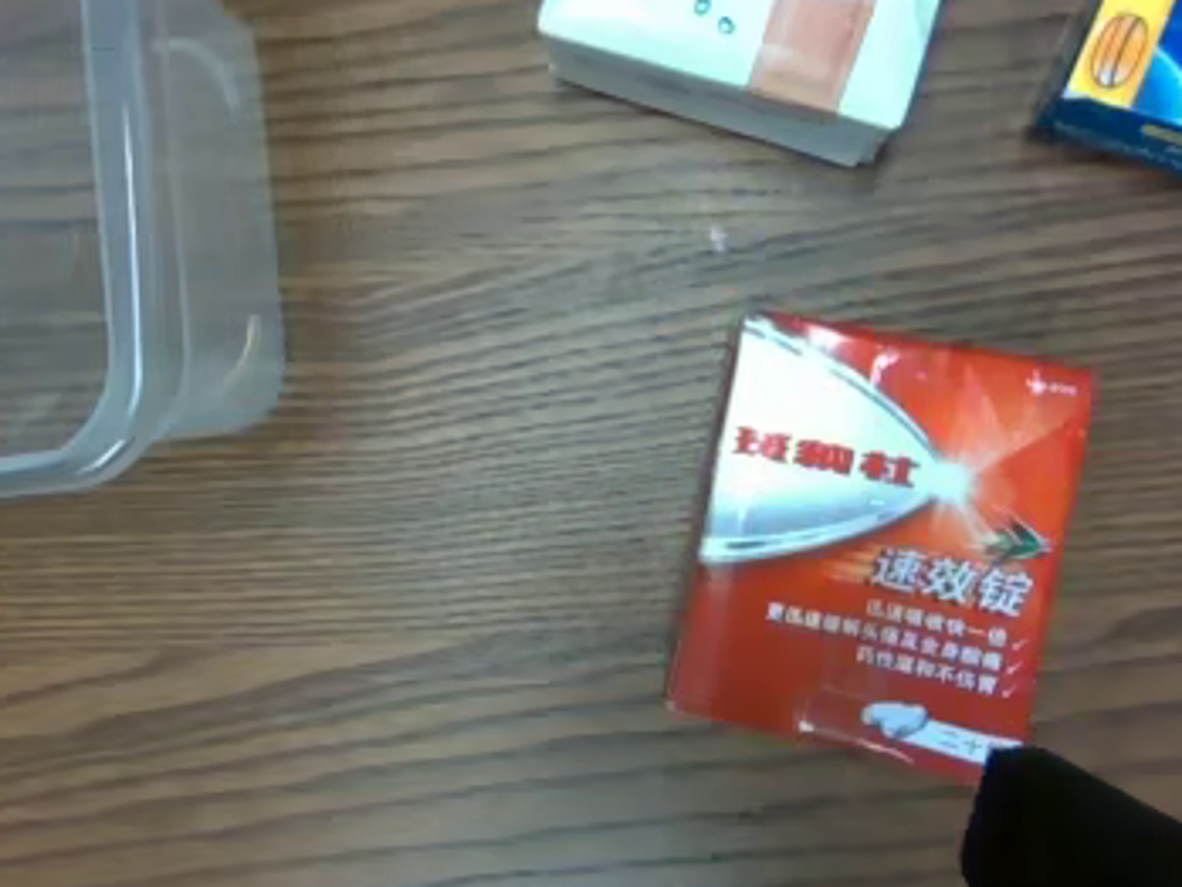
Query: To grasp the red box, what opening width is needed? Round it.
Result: about 0.07 metres
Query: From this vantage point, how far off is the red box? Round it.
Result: about 0.22 metres
